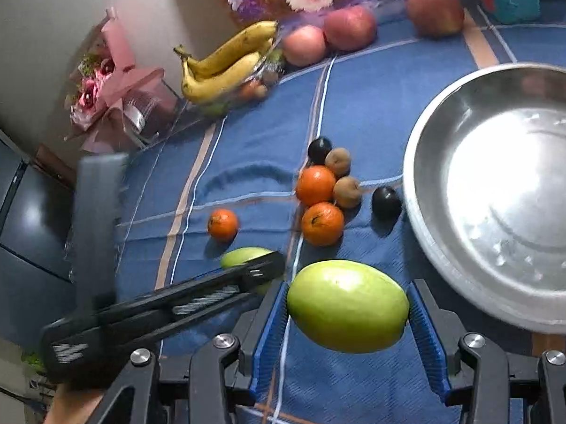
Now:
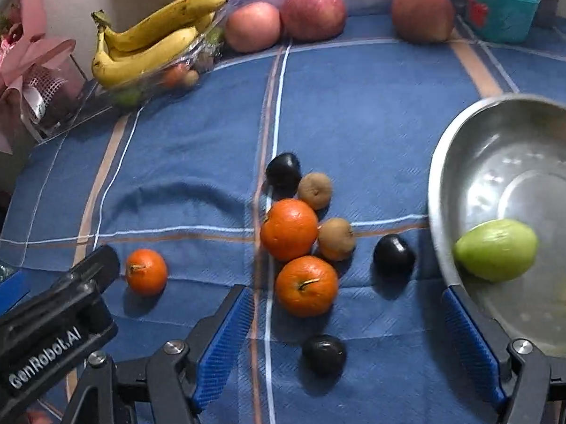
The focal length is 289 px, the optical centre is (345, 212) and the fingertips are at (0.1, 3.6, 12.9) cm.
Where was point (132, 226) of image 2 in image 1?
[218, 198]
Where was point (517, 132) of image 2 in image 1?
[510, 99]
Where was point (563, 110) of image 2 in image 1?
[559, 72]
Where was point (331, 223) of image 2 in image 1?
[342, 180]
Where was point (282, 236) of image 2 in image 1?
[308, 188]
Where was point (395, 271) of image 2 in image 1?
[388, 215]
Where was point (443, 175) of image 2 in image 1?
[420, 143]
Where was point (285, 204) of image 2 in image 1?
[311, 169]
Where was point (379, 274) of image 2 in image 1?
[376, 217]
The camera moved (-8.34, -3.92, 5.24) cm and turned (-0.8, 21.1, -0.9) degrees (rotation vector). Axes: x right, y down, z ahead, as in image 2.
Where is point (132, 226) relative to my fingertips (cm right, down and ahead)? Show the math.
Match in image 1: (218, 198)
Lens distortion: too large to triangulate
Depth by eye ~ 21.6 cm
Right of the camera ~ -20.0 cm
Down from the camera ~ 1.3 cm
From the fingertips = (right, down, depth) - fingertips = (-20.0, 1.3, 21.6) - (0.1, 3.6, 12.9) = (-20.1, -2.3, 8.7) cm
Would closing now pinch that exact spot? no
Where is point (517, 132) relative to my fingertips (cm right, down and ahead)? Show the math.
Match in image 1: (510, 99)
Lens distortion: noticeable, but triangulation still works here
Without the rotation = (510, 99) rotated by (0.8, -21.1, 0.9) degrees = (391, 110)
Disparity in x = 391 - 517 = -126 px
Pixels from centre = 391 - 345 = 46 px
Depth = (focal length * move right - pixels from centre * move ahead) / disparity = (289 * (-8.34) - 46 * 5.24) / (-126) = (-2410.26 - 241.04) / (-126) = -2651.3 / (-126) = 21.0 cm
Right of the camera ~ 14.8 cm
Down from the camera ~ -6.9 cm
From the fingertips = (right, down, depth) - fingertips = (14.8, -6.9, 21.0) - (0.1, 3.6, 12.9) = (14.7, -10.5, 8.1) cm
Would closing now pinch that exact spot? no
